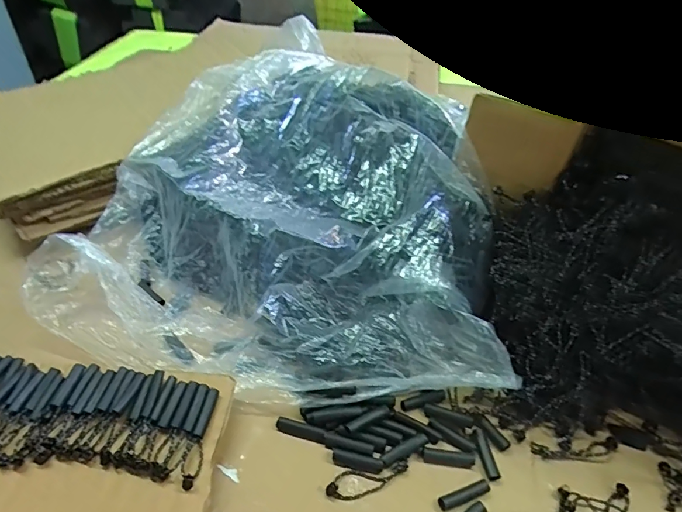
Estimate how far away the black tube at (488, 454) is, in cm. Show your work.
Opposite edges: (476, 428), (495, 481)
Real span ≈ 4.2 cm
Span in pixels = √((495 − 476)² + (481 − 428)²) = 56 px
Focal length ≈ 440 px
Depth = focal length × real span / span in pixels = 440 × 4.2 / 56 = 33.0 cm
